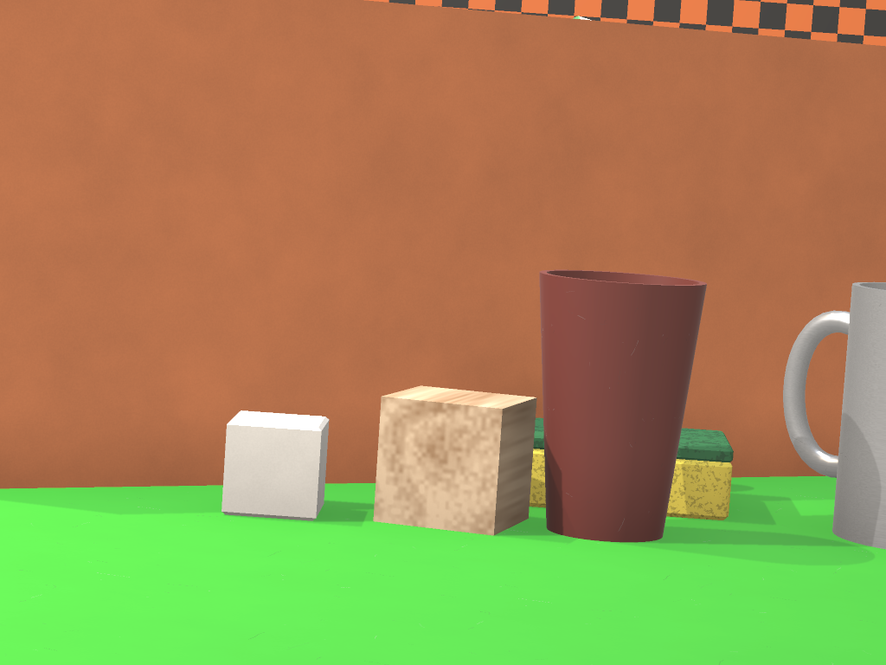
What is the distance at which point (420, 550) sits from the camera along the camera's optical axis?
101.2 centimetres

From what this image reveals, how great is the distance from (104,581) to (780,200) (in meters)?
0.494

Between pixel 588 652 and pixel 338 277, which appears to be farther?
pixel 338 277

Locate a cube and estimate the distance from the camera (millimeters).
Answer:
(275,465), 1062 millimeters

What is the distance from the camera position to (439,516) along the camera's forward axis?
1.065 m

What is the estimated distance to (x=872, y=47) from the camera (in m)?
1.294

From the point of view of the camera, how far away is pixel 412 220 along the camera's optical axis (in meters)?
1.177

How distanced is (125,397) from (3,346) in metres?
0.061

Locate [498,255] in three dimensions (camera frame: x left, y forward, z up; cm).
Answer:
(-2.6, 120.1, 3.6)

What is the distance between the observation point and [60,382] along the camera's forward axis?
110.3 cm

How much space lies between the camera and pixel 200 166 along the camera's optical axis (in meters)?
1.123

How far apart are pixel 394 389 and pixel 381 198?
0.290ft

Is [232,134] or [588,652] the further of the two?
[232,134]

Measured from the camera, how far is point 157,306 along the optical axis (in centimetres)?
112.1

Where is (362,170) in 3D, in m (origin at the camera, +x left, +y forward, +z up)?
(0.036, 1.162, 0.074)

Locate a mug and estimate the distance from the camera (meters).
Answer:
(858, 414), 1.102 meters

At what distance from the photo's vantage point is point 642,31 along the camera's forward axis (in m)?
1.226

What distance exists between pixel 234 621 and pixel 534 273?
0.396 m

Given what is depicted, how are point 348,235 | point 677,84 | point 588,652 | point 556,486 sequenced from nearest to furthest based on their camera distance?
point 588,652, point 556,486, point 348,235, point 677,84
